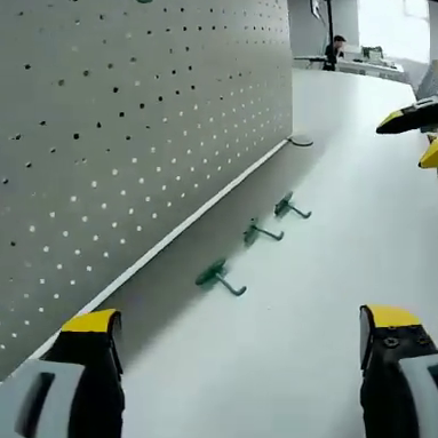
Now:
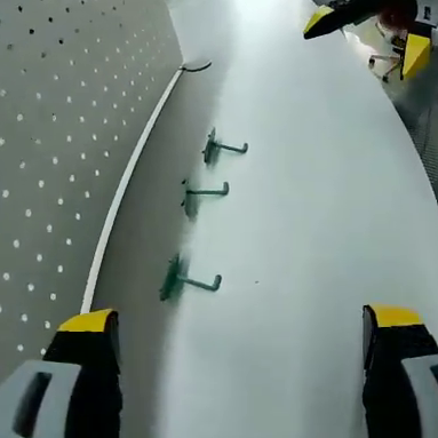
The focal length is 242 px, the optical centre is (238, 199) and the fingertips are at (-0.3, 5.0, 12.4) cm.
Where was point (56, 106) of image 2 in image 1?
[174, 134]
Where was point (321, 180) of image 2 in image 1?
[355, 255]
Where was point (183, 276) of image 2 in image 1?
[221, 276]
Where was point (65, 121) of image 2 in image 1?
[176, 147]
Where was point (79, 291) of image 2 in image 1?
[130, 261]
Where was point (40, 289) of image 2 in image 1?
[98, 245]
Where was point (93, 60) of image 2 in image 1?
[213, 111]
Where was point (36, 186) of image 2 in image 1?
[136, 180]
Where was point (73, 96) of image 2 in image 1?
[188, 132]
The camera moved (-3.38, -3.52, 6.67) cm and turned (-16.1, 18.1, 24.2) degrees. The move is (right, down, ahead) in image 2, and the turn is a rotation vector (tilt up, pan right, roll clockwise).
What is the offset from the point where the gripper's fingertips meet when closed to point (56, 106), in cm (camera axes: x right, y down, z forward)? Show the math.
Same point in image 1: (174, 134)
Lens distortion: too large to triangulate
Depth ≈ 15.1 cm
Right of the camera ≈ -15.4 cm
Down from the camera ≈ -7.8 cm
From the fingertips = (right, down, depth) − fingertips = (-15.4, -7.8, 15.1) − (-0.3, 5.0, 12.4) = (-15.1, -12.8, 2.7) cm
Would the fingertips close on that exact spot? no
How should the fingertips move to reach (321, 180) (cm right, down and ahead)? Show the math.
Same point in image 1: (355, 255)
Lens distortion: too large to triangulate
Depth ≈ 23.2 cm
Right of the camera ≈ 8.4 cm
Down from the camera ≈ -1.9 cm
From the fingertips = (right, down, depth) − fingertips = (8.4, -1.9, 23.2) − (-0.3, 5.0, 12.4) = (8.7, -6.9, 10.8) cm
Would the fingertips close on that exact spot? no
